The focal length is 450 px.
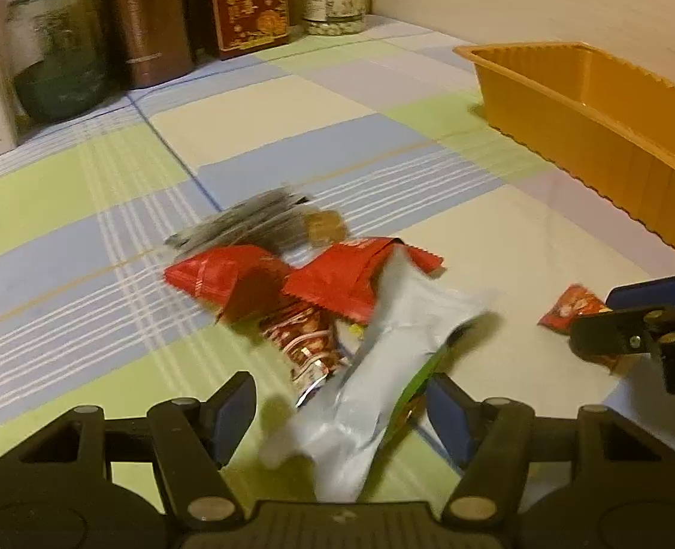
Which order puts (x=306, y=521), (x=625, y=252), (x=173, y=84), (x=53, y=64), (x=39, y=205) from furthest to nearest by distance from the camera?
(x=173, y=84)
(x=53, y=64)
(x=39, y=205)
(x=625, y=252)
(x=306, y=521)

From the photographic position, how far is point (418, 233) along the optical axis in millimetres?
256

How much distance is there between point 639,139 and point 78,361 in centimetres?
33.3

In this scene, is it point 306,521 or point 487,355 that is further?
point 487,355

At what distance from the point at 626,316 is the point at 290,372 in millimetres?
144

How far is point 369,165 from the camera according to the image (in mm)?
316

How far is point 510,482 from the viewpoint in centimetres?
6.6

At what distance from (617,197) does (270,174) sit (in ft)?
0.817

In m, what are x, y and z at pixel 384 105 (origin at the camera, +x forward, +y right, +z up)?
(0.394, 0.043, 0.156)

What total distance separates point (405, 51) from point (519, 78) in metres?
0.298

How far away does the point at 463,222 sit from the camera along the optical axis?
263 millimetres

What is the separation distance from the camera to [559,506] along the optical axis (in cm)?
5.6

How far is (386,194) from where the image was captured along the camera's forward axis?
0.287 meters

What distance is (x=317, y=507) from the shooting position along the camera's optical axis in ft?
0.202

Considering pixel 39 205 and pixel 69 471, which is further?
pixel 39 205

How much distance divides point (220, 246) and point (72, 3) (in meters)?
0.395

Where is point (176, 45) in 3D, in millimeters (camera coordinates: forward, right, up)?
(469, -196, 278)

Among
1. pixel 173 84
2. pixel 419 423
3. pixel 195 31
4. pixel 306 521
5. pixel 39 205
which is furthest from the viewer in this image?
pixel 195 31

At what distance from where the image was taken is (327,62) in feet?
1.627

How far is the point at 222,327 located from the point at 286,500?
0.305 ft

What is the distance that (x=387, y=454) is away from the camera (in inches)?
6.35

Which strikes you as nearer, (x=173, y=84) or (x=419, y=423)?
(x=419, y=423)

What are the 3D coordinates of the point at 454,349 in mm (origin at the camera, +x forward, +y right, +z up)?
(196, 53, -34)
